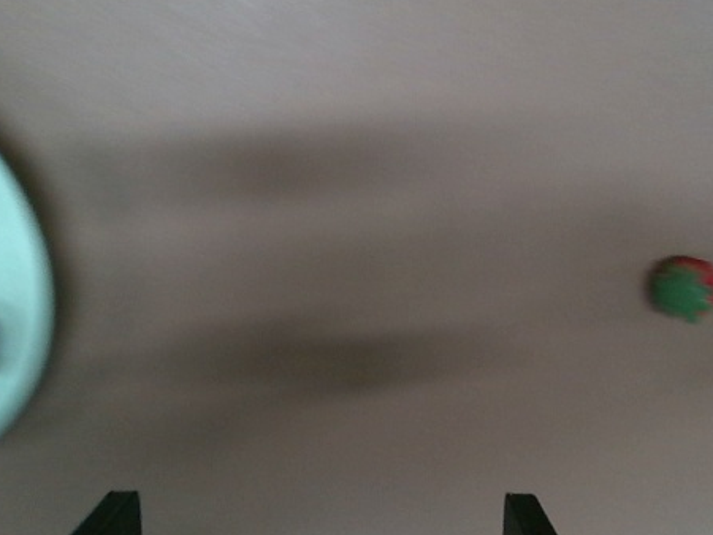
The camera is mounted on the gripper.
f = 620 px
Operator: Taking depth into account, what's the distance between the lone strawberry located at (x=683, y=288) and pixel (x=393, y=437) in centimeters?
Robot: about 16.4 cm
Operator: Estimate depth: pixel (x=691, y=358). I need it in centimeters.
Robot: about 33.5 cm
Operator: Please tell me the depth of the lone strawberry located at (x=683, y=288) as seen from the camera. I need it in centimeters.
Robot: about 30.1 cm
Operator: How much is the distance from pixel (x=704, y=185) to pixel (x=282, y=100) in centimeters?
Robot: about 21.3 cm
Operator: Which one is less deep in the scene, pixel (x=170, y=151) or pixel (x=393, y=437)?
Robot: pixel (x=170, y=151)
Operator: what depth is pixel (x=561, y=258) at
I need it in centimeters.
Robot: about 30.6 cm
